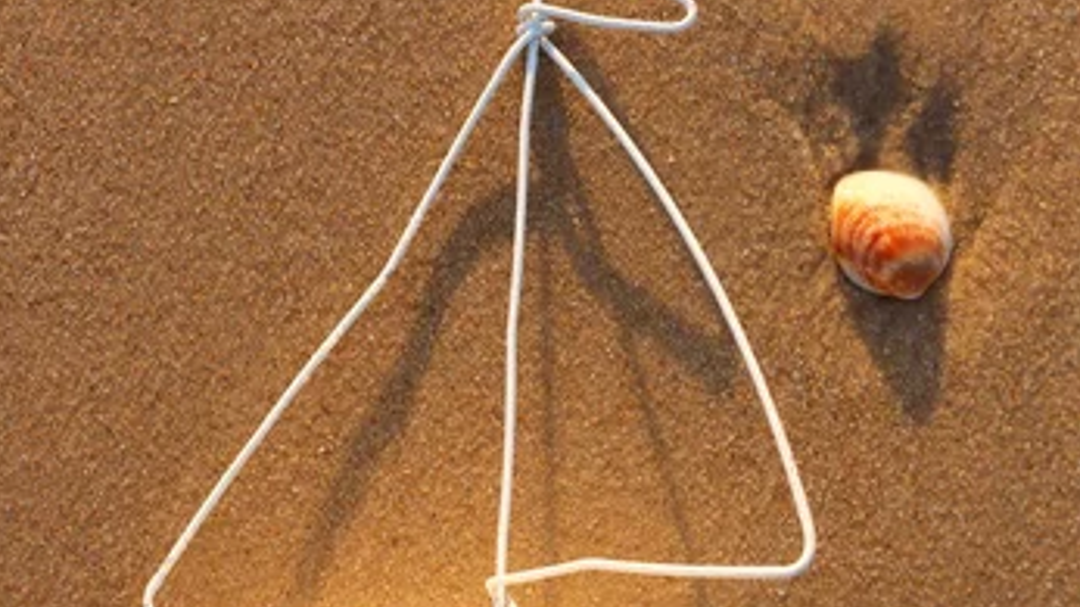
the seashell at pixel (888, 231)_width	2.6 cm
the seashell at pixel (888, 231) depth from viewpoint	40.3 cm
